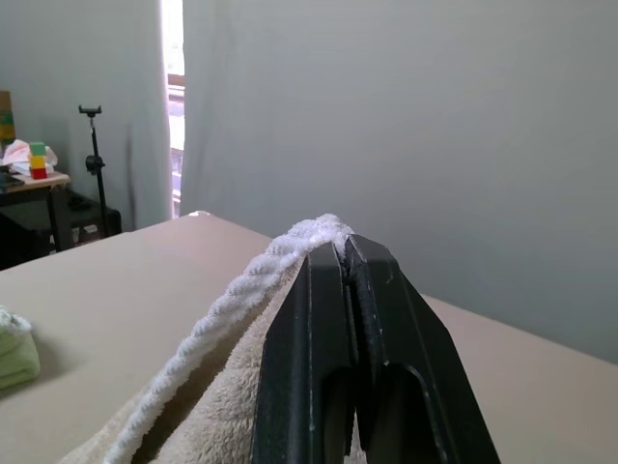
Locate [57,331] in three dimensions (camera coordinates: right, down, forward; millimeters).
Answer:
(-320, 133, 491)

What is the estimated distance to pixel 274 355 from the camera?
0.207ft

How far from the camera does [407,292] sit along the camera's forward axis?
0.234ft

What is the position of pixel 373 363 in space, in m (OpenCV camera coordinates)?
(0.011, 0.022, 0.061)

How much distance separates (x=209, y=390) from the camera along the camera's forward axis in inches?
3.47

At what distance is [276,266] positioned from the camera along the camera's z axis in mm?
100

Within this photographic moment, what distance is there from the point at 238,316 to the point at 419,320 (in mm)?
48

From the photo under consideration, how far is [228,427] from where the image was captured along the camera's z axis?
76 millimetres

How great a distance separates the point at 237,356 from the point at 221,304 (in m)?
0.01

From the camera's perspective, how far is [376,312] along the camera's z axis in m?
0.07

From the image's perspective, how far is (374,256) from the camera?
3.17 inches

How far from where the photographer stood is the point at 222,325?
96 mm

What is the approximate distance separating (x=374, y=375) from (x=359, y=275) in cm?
2.1

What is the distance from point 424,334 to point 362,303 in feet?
0.04

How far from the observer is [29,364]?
412 mm

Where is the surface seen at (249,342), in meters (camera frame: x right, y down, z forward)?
(-0.013, 0.027, 0.090)

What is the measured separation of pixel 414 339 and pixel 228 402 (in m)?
0.04
